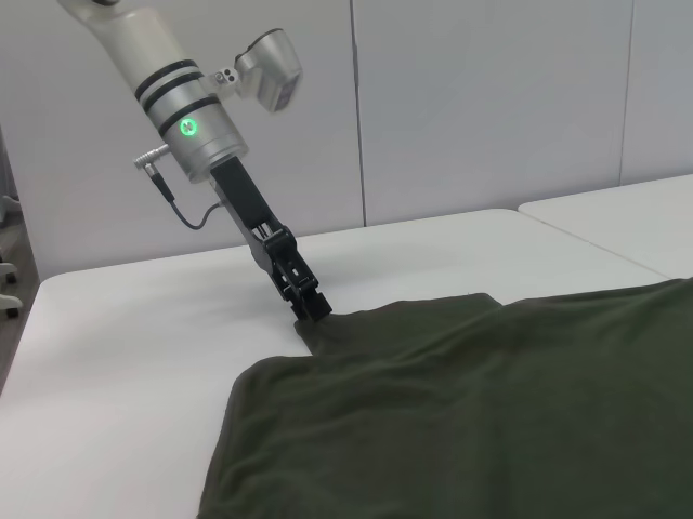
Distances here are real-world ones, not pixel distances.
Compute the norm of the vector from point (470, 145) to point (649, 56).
Approximately 28.2 cm.
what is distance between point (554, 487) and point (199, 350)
Approximately 31.5 cm.
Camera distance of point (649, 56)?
Approximately 91.2 cm.
